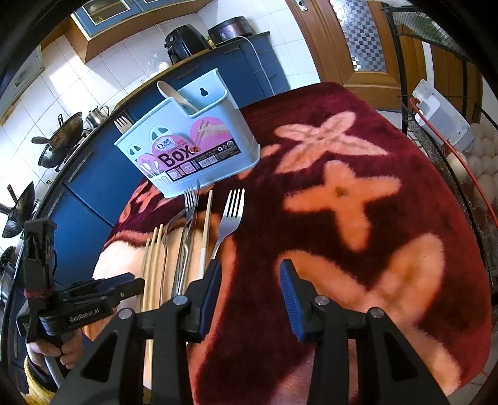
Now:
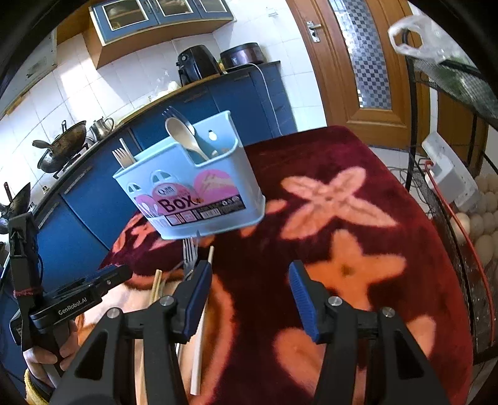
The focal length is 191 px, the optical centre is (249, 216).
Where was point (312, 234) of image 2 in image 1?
[305, 167]
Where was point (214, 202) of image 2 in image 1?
[210, 149]
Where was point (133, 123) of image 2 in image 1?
[128, 105]
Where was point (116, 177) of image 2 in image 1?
[117, 143]
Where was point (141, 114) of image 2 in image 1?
[135, 95]
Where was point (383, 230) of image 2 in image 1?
[374, 157]
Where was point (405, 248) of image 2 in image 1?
[398, 171]
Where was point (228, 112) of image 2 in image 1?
[216, 69]
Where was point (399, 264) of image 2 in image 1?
[394, 184]
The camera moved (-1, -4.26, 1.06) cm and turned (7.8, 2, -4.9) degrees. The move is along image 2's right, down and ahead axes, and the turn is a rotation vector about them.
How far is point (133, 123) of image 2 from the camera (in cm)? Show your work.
Match in image 1: (128, 105)
Lens distortion: too large to triangulate
Depth ≈ 60.3 cm
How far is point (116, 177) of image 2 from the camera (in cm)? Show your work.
Match in image 1: (117, 143)
Lens distortion: too large to triangulate
Depth ≈ 22.7 cm
